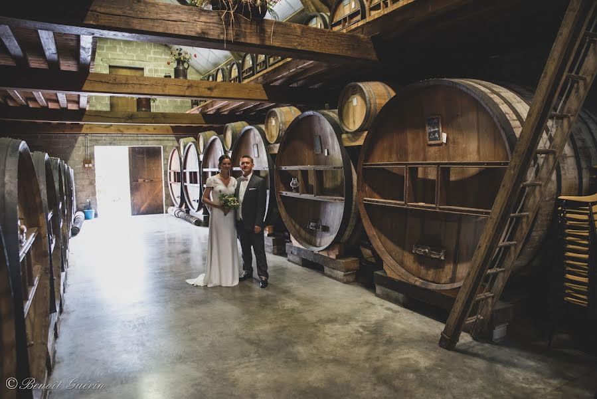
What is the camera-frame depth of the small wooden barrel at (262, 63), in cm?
678.5
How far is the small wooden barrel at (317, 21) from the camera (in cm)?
501.6
